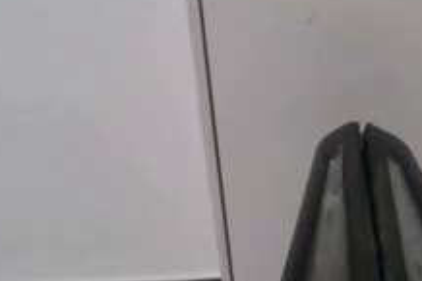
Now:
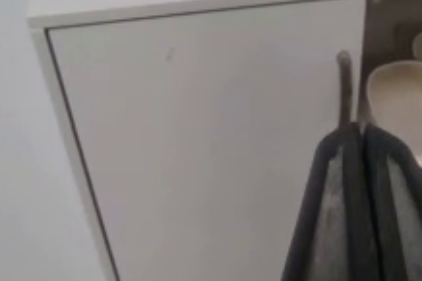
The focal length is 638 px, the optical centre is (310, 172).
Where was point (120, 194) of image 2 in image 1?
[245, 154]
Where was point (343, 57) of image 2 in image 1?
out of view
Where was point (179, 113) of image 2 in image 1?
[311, 79]
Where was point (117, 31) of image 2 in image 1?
out of view
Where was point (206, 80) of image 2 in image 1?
[342, 48]
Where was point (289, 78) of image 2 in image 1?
out of view
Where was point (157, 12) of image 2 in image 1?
out of view
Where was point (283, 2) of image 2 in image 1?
out of view
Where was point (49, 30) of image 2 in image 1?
out of view
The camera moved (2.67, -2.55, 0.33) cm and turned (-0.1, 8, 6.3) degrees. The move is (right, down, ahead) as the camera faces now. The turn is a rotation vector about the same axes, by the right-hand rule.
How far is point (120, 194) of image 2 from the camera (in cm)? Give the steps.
Match in image 1: (245, 154)
Lens distortion: small
Corrected for the turn = (245, 154) rotated by (0.1, -8, -6.3) degrees = (152, 165)
Shift in x = 152 - 120 = 32 px
Pixels from centre = 152 - 310 = -158 px
Depth = (focal length * move right - pixels from centre * move ahead) / shift = (638 * 2.67 - (-158) * 0.33) / 32 = (1703.46 - (-52.14)) / 32 = 1755.6 / 32 = 54.9 cm
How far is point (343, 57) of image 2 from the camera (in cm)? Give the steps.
Match in image 1: out of view, so can't triangulate
Estimated depth: about 52.4 cm
